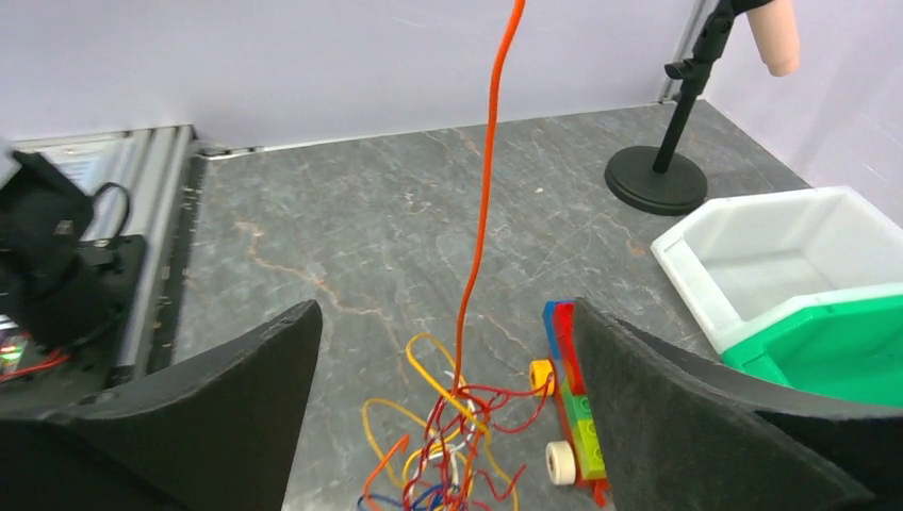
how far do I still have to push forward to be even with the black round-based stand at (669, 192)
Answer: Estimated 29.6 centimeters.
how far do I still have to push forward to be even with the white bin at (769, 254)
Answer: Estimated 21.1 centimeters.
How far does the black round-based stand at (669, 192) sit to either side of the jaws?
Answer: Something like 24.7 centimeters to the right.
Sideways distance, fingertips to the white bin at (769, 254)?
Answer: 32.5 centimeters to the right to line up with the white bin at (769, 254).
